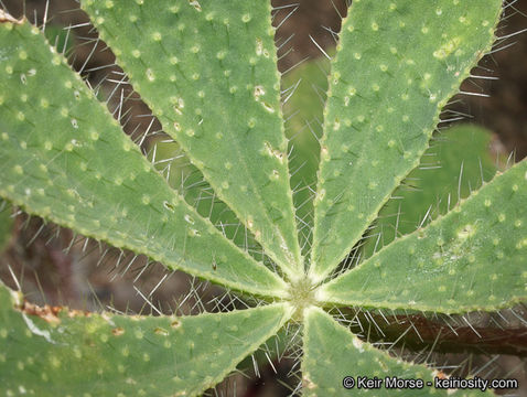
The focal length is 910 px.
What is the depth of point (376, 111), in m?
0.061
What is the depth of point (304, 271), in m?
0.061
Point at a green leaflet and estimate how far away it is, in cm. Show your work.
Pixel: (304, 138)
Edges: (304, 255), (307, 63)
Size in pixels = √((307 - 304)² + (255 - 63)²) = 192 px
Real size ≈ 1.7 cm
Depth = focal length · real size / size in pixels = 910 · 1.7 / 192 = 8.1 cm
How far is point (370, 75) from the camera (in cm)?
6.1
